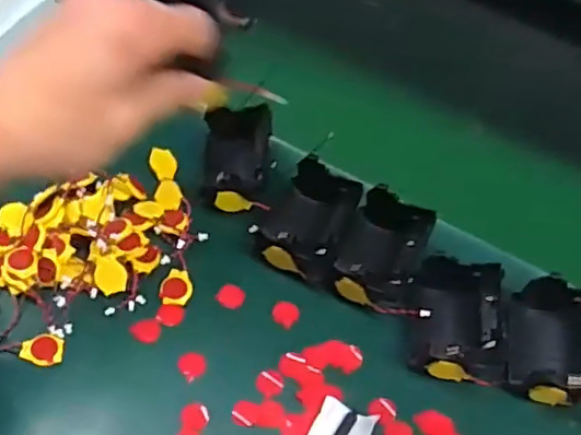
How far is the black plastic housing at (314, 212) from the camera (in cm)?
41.6
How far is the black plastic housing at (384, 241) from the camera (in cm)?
40.4
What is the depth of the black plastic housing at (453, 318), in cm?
38.2
